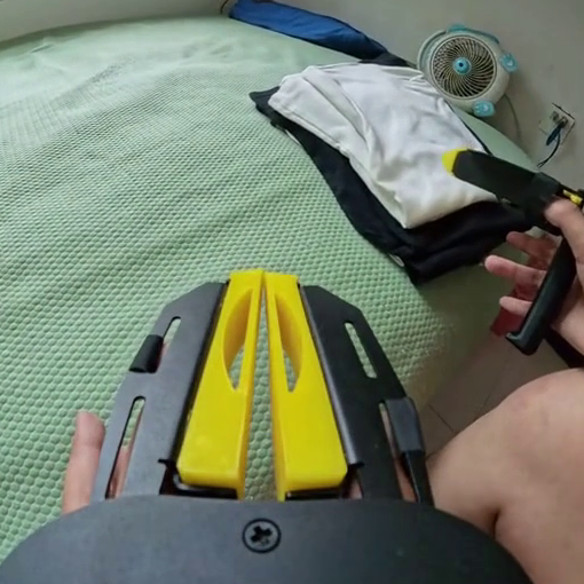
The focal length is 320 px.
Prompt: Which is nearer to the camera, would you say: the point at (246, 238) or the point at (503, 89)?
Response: The point at (246, 238)

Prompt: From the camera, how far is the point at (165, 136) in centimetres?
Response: 48.7 centimetres

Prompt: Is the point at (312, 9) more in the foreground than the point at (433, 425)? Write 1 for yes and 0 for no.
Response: 0

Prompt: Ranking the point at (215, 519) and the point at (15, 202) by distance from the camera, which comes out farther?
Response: The point at (15, 202)

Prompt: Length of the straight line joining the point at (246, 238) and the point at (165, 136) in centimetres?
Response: 27.4 centimetres

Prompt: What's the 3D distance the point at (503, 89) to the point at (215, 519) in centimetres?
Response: 132.8 centimetres

